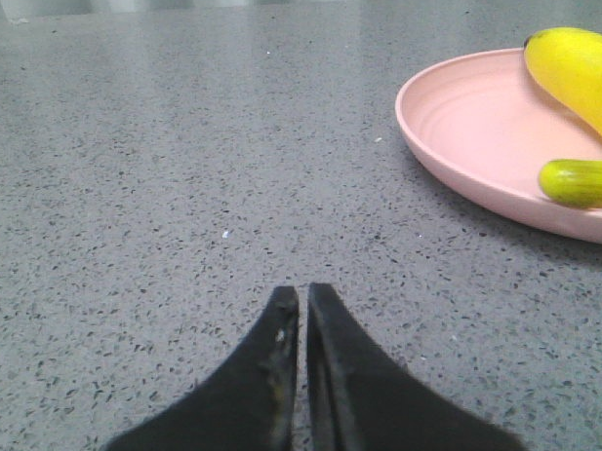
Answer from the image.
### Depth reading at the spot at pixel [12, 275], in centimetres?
20.4

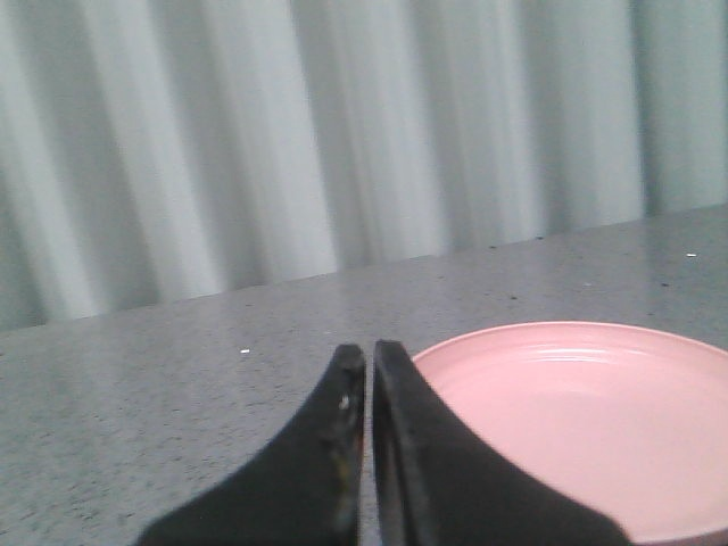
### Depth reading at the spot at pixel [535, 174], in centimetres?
71.7

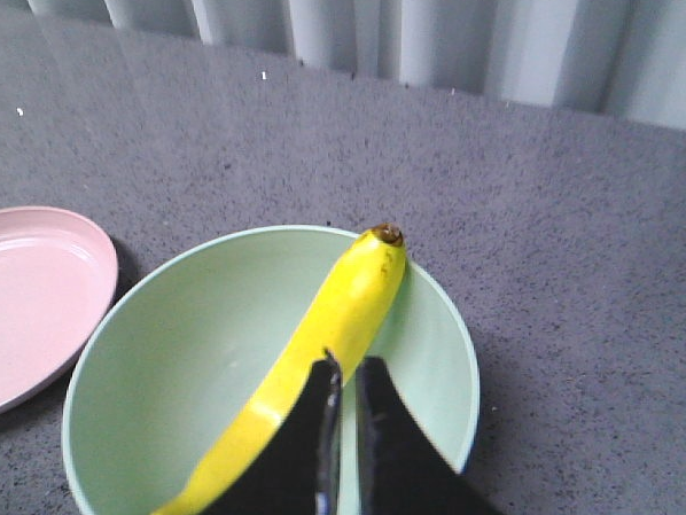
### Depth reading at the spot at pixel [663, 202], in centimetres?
46.6

